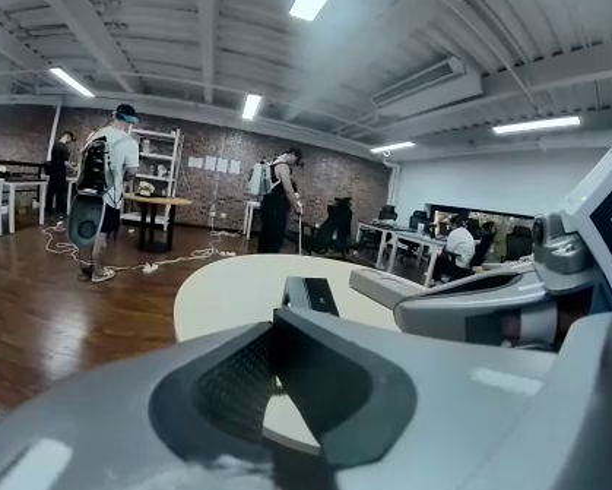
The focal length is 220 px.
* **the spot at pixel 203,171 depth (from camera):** 13.7 ft
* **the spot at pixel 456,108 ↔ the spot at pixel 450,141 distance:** 5.7 ft
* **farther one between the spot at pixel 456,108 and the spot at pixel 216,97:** the spot at pixel 216,97
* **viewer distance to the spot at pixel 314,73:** 8.8 ft
